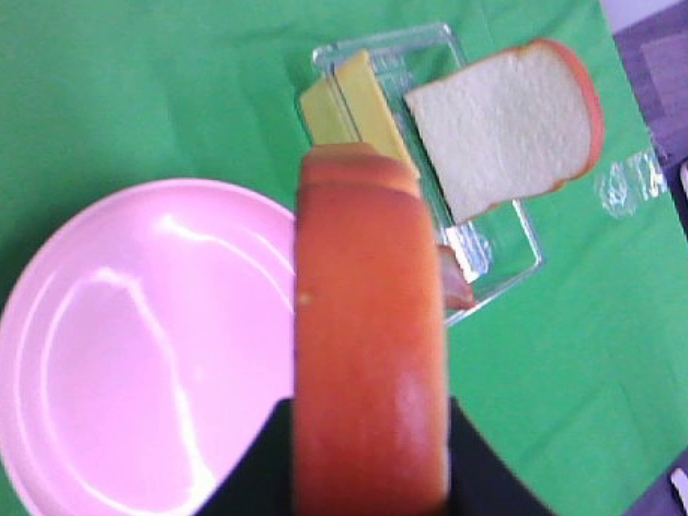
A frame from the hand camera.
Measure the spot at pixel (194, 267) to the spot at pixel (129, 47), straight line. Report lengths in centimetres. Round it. roughly 14 cm
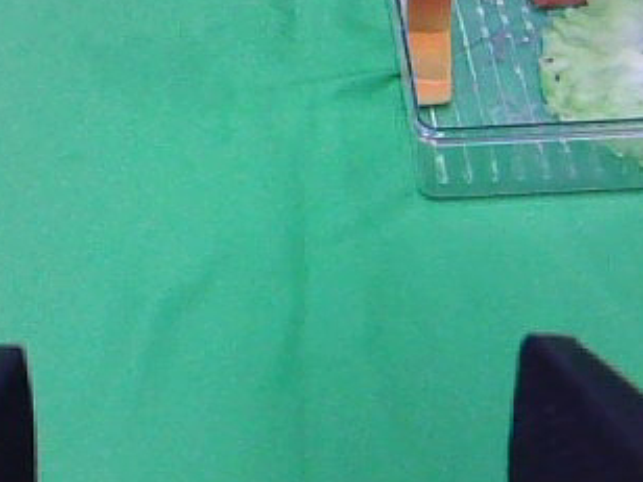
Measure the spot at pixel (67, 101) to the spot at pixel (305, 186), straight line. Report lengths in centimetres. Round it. roughly 12 cm
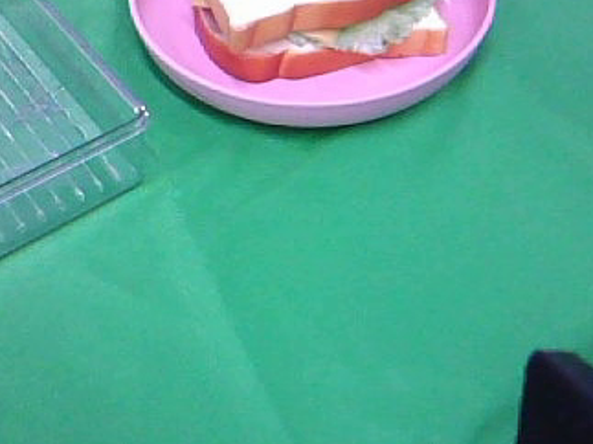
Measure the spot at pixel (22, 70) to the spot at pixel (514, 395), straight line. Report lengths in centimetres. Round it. roughly 32 cm
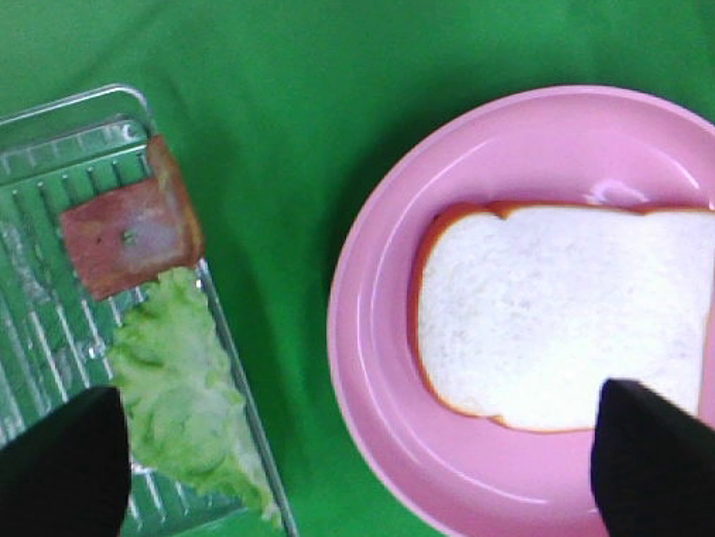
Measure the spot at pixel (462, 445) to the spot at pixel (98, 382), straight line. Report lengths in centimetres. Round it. roughly 17 cm
